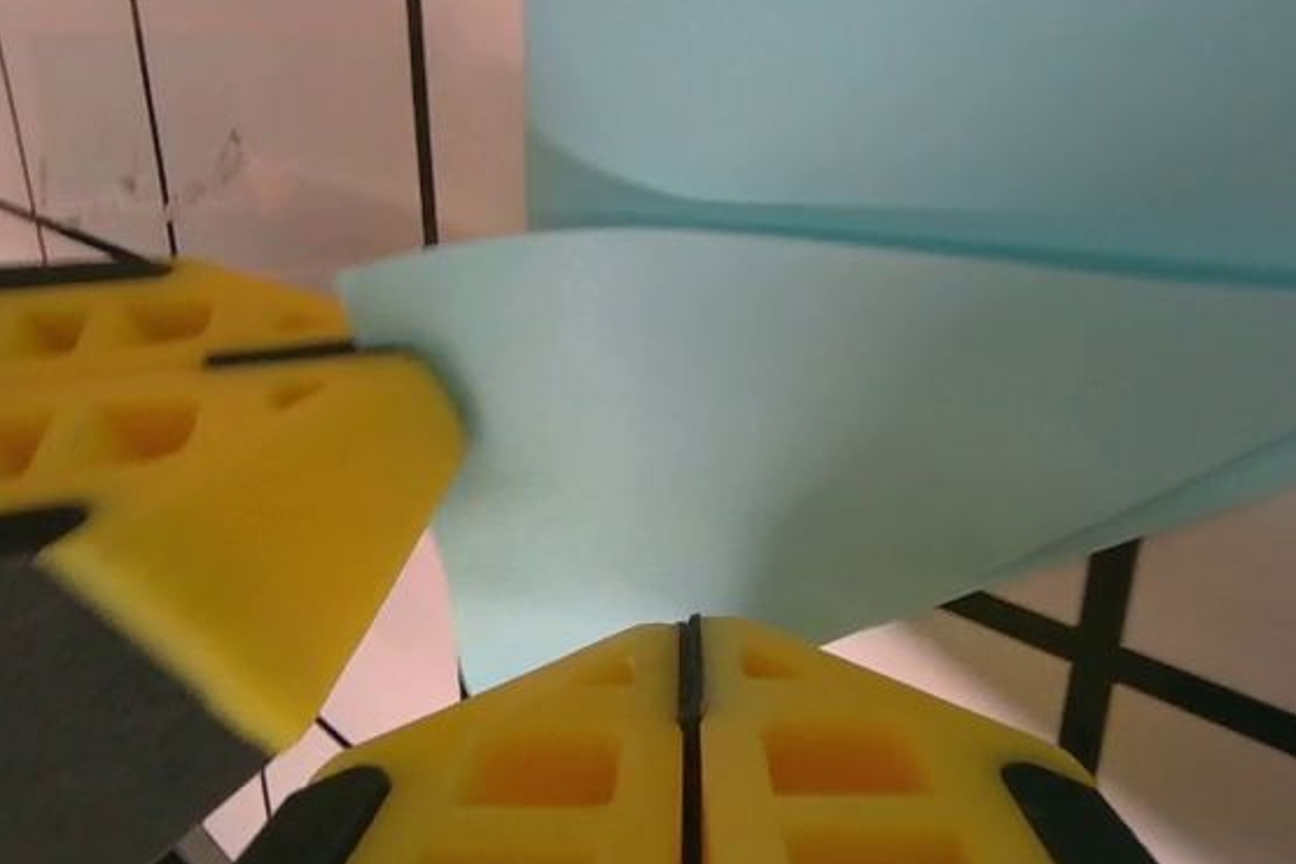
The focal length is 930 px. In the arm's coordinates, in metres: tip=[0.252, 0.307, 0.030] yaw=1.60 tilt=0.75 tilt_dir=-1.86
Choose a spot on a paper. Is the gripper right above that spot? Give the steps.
Paper: at (809, 437)
Spot straight below the gripper: (768, 617)
Error right in the picture ≈ 0.005 m
Error up in the picture ≈ 0.023 m
Picture right, in the arm's axes = (cos(yaw), sin(yaw)) = (cos(1.60), sin(1.60)) = (-0.029, 1.000)
Picture up, in the arm's axes = (-sin(yaw), cos(yaw)) = (-1.000, -0.029)
Move = error right × picture right + error up × picture up = 0.005 × (-0.029, 1.000) + 0.023 × (-1.000, -0.029) = (-0.023, 0.004) m
New position = tip + move = (0.252, 0.307) + (-0.023, 0.004) = (0.229, 0.311) m
Distance to move = √((-0.023)² + 0.004²) = 0.023 m
Lined up (within 0.02 m)? 0.023 ≥ 0.02, so no
